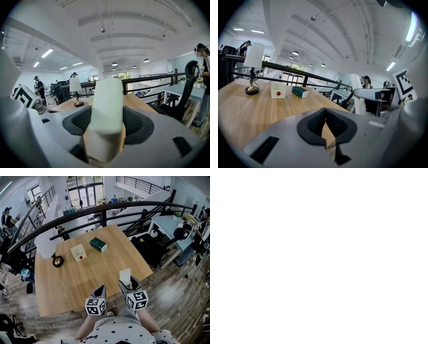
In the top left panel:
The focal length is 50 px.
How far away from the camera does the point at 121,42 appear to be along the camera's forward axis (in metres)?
3.062

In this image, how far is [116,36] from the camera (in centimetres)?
254.9

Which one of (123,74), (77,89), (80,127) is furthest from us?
(123,74)

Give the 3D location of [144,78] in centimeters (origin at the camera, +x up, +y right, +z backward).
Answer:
(10.0, 75.2, -85.2)

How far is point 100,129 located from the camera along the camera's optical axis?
0.230 ft

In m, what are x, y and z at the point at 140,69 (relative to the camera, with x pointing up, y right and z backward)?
(1.706, 4.256, -5.378)

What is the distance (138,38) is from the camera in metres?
2.424

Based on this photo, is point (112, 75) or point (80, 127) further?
point (112, 75)

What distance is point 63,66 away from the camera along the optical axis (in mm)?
5015

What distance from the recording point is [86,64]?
5.207 metres

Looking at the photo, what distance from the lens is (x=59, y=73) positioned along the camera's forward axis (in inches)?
198.65

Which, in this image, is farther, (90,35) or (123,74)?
(123,74)

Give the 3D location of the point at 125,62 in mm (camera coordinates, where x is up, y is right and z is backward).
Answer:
(2478, 2364, -5643)

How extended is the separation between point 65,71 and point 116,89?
7559 millimetres

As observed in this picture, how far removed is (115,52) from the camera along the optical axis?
13.818ft

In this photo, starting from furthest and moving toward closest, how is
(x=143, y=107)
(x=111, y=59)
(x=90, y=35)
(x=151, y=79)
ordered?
1. (x=111, y=59)
2. (x=90, y=35)
3. (x=151, y=79)
4. (x=143, y=107)

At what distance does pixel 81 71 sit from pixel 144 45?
6721mm

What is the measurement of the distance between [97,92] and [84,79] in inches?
244.25

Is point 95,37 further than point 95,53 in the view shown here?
No

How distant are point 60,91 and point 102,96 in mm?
1792

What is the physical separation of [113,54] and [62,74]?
21.668 ft

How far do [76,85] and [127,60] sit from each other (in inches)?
242.38

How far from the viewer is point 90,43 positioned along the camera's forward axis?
2963 mm
